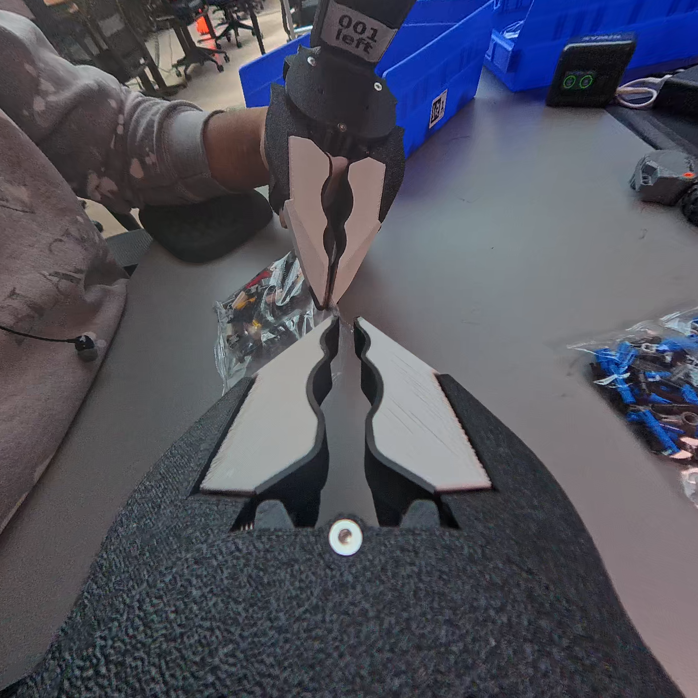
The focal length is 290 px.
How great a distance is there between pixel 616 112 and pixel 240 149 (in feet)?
1.50

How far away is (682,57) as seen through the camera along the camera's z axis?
41.5 centimetres

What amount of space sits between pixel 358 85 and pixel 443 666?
0.847 ft

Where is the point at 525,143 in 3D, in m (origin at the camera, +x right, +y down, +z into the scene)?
(0.216, -0.251, 0.358)

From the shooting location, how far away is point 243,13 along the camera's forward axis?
14.404 ft

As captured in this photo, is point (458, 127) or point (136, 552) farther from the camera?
point (458, 127)

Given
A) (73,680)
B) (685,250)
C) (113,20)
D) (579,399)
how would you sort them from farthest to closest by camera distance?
(113,20) > (685,250) > (579,399) > (73,680)

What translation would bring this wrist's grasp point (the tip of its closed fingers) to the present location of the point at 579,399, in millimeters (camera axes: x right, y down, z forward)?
(145, 46, 31)

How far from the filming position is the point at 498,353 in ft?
0.69

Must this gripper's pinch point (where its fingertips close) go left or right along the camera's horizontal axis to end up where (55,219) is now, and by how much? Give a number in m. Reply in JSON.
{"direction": "left", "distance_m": 0.244}

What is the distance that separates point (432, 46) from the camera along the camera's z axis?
29.9 centimetres

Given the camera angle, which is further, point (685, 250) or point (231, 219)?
point (231, 219)

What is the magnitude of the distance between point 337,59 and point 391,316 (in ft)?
0.56

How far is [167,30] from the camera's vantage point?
4.22m

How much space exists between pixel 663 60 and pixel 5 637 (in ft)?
2.92

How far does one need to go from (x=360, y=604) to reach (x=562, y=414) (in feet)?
0.62

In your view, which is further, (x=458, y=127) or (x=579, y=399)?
(x=458, y=127)

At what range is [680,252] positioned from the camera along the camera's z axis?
0.23 meters

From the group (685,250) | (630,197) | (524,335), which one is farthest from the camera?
(630,197)

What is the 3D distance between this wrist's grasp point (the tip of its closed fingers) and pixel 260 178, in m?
0.23

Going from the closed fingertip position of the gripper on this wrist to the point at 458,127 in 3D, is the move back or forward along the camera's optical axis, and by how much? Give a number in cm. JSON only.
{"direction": "forward", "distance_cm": 25.6}

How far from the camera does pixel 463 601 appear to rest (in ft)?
0.14

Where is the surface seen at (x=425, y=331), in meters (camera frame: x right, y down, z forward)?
(0.060, -0.014, 0.230)

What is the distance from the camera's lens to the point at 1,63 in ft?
0.78

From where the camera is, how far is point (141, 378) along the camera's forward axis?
0.25 metres

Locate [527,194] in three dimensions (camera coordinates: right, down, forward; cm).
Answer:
(18.5, -16.0, 30.3)

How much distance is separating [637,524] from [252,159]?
38.3cm
